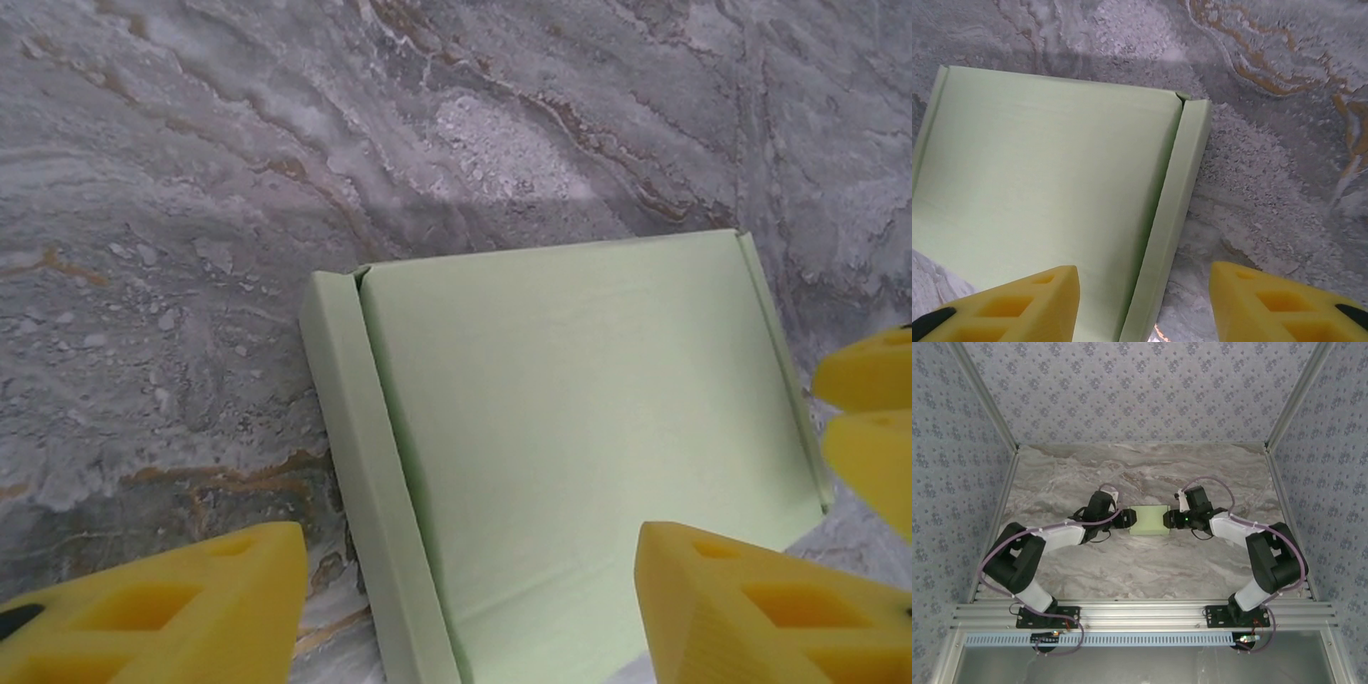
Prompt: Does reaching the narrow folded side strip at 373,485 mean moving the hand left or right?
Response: Easy: left.

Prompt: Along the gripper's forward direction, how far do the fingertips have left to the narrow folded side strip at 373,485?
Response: About 20 mm along the axis.

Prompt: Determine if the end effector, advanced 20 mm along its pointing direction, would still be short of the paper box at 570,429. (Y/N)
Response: Y

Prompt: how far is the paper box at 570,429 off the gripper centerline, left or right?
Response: Maybe 25 mm right.

